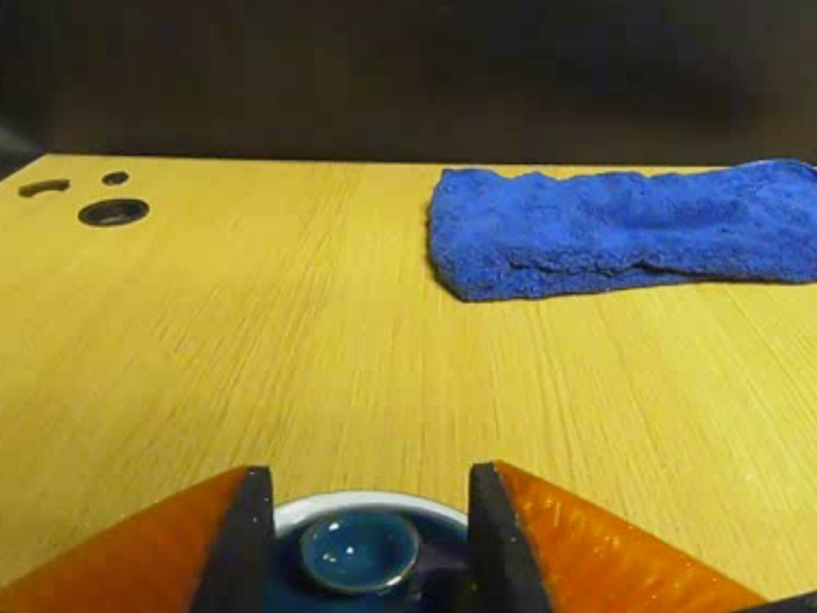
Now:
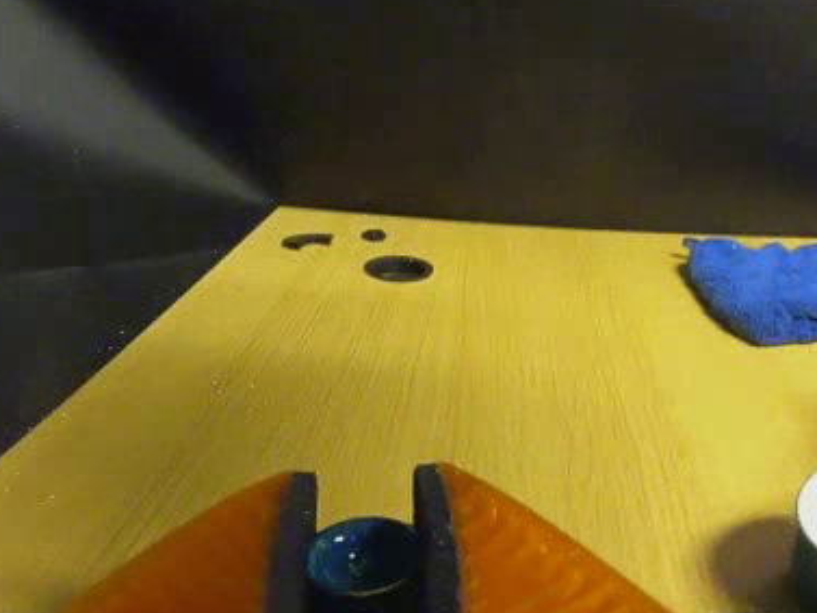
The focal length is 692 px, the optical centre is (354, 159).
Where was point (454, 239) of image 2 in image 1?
[199, 178]
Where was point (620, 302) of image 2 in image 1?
[332, 246]
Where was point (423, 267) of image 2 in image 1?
[141, 210]
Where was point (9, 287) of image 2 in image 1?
out of view
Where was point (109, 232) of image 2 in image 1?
out of view
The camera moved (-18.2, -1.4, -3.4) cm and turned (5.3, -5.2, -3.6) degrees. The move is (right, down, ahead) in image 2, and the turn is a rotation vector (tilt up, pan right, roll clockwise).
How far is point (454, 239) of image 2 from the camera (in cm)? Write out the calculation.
In image 1: (199, 178)
Lens distortion: too large to triangulate
Depth by eye ≈ 61.3 cm
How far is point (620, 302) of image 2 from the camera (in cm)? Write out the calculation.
In image 1: (332, 246)
Lens distortion: too large to triangulate
Depth by eye ≈ 48.5 cm
